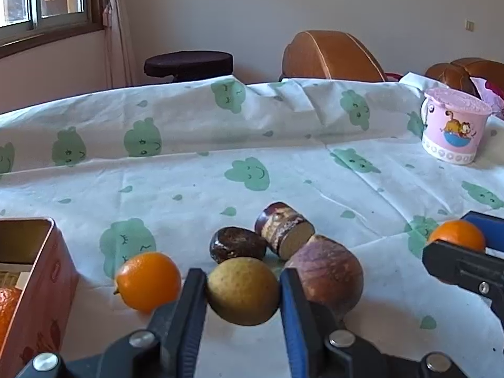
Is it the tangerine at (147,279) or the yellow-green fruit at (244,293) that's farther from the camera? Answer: tangerine
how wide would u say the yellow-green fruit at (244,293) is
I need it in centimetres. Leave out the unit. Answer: 2.5
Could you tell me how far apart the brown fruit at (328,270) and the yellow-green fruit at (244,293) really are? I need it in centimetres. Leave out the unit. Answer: 6.8
